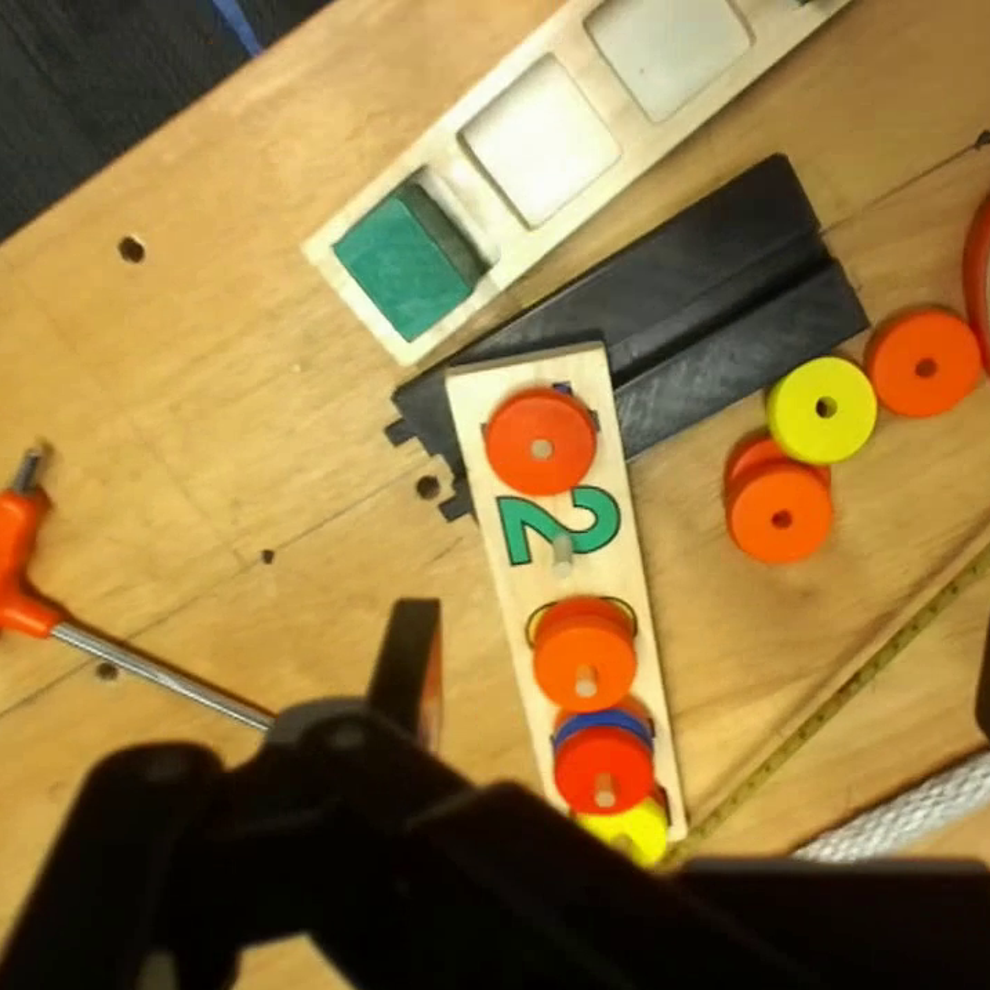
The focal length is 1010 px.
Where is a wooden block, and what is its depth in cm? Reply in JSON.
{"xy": [586, 515], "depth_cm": 35.1}
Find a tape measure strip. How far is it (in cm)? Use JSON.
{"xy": [979, 561], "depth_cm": 37.1}
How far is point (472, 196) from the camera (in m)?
0.329
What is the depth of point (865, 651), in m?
0.393
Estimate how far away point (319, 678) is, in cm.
41.1
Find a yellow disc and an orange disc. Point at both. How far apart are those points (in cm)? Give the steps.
Yellow disc: pixel (819, 402), depth ≈ 35.4 cm
Orange disc: pixel (543, 425), depth ≈ 32.6 cm
Offset in the image plane ≈ 9.8 cm
Depth offset = 35.4 − 32.6 = 2.8 cm
Total distance = √(offset in the image plane² + depth offset²) = √(9.8² + 2.8²) = 10.2 cm
